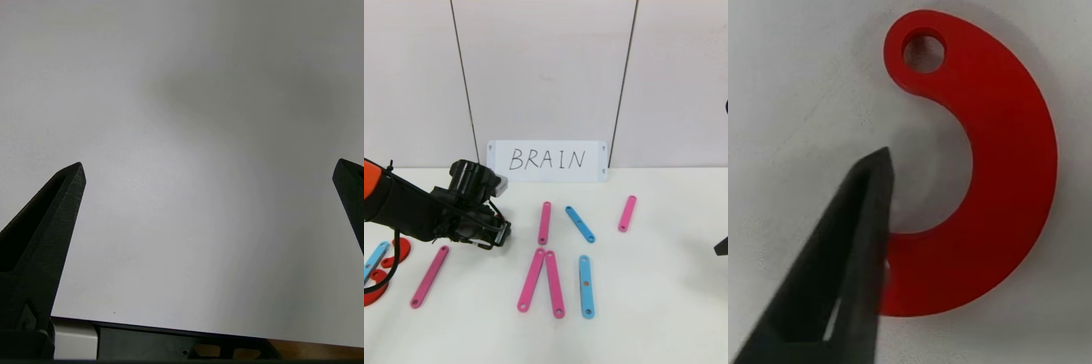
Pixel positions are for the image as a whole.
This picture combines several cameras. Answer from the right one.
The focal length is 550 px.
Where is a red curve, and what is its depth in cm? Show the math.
Location: (991, 169)
Edge pixels: (969, 302), (971, 22)
Apparent size = √((971 − 969)² + (302 − 22)²) = 280 px
Real size ≈ 6.1 cm
Depth = focal length × real size ÷ apparent size = 550 × 6.1 ÷ 280 = 12.0 cm
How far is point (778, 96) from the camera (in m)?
0.129
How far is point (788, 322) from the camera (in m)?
0.079
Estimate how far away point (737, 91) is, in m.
0.129
